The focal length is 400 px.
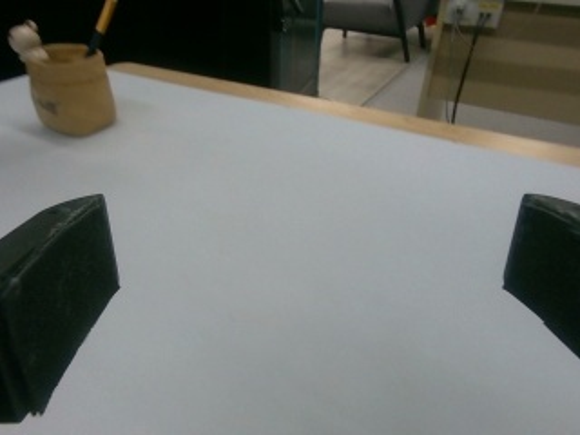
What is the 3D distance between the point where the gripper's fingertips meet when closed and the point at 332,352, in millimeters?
121

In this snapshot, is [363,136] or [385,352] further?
[363,136]

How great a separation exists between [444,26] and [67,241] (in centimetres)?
159.0

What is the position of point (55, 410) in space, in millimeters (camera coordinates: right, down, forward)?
(-112, 92, 184)

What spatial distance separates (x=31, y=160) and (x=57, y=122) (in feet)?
0.181

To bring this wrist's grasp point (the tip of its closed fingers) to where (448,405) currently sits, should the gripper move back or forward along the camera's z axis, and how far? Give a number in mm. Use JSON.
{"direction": "forward", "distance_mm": 77}

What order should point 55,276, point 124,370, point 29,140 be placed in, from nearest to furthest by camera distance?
point 55,276
point 124,370
point 29,140

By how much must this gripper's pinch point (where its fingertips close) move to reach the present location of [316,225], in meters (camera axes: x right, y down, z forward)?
(0.013, 0.000, 0.189)

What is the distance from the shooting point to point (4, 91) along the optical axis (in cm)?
52.4

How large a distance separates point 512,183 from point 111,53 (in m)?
1.291

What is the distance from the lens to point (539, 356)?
8.35 inches

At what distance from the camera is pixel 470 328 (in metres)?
0.226

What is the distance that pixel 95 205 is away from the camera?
0.082 metres

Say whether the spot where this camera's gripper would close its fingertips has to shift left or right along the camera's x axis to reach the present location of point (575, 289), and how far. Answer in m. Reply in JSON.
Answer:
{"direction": "right", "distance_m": 0.046}

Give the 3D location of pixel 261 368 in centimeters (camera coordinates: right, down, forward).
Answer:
(-1.5, 7.9, 20.4)

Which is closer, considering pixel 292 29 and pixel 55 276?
pixel 55 276

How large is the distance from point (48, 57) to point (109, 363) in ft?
1.128

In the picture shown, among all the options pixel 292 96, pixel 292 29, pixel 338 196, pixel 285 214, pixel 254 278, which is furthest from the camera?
pixel 292 29

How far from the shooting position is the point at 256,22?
1.489m

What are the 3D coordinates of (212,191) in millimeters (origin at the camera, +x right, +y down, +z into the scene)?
(-66, -23, 337)

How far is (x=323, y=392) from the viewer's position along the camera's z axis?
7.66 inches

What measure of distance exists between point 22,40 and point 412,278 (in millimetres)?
415

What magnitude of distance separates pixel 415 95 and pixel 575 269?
2731 millimetres

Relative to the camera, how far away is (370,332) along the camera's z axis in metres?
0.224

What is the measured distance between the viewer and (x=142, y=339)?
0.216 m

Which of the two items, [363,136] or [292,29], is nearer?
[363,136]

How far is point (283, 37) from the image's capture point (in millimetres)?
1673
